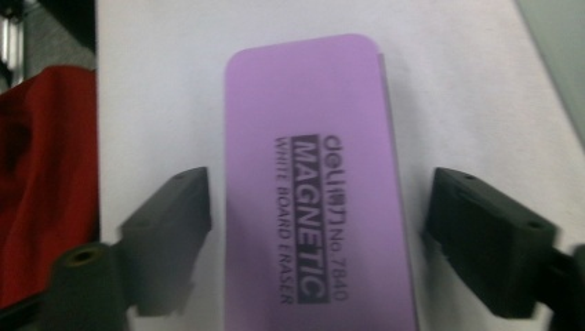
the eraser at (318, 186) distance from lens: 87 mm.
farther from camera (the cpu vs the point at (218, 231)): Not found.
